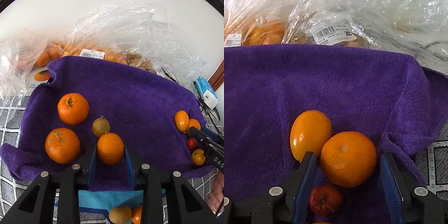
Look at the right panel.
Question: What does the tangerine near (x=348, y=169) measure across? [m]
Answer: 0.039

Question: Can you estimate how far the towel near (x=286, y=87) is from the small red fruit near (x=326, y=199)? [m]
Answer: 0.133

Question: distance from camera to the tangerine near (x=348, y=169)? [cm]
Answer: 10.9

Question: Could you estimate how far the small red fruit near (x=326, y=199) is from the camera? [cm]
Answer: 10.7

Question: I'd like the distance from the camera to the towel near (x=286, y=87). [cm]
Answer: 19.4

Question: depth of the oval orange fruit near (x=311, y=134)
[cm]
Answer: 12.9

